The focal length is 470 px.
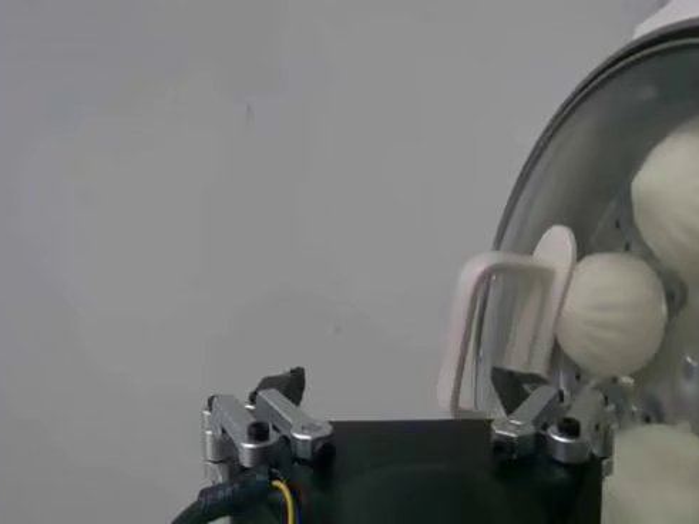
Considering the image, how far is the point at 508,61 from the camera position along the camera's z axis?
523 mm

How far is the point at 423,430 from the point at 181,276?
42.6 cm

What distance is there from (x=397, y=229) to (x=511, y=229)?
8.18 inches

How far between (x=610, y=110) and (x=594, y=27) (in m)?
0.338

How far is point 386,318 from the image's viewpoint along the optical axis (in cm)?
54.5

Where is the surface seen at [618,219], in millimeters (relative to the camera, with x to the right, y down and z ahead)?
(183, -29, 307)

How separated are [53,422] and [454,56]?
2.013 feet

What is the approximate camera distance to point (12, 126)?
0.521 metres

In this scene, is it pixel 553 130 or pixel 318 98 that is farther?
pixel 318 98

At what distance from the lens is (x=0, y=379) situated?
53.9 cm

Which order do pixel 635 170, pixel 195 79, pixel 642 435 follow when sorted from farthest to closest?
pixel 195 79 → pixel 635 170 → pixel 642 435

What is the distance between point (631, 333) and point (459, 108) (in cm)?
34.7

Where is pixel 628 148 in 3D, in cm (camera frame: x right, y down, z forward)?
(17.1, -6.9, 27.6)

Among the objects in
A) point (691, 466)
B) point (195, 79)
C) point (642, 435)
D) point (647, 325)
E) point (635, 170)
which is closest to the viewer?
point (691, 466)

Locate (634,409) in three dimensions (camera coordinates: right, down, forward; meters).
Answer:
(0.174, 0.090, 0.273)

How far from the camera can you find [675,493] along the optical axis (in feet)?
0.641

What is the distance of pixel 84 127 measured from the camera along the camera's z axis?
0.521 m

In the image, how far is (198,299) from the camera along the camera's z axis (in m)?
0.535

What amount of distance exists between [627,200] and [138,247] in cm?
47.7

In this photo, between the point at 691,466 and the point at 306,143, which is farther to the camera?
the point at 306,143

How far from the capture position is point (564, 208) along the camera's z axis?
31.7 cm

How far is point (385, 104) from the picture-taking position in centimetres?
52.5
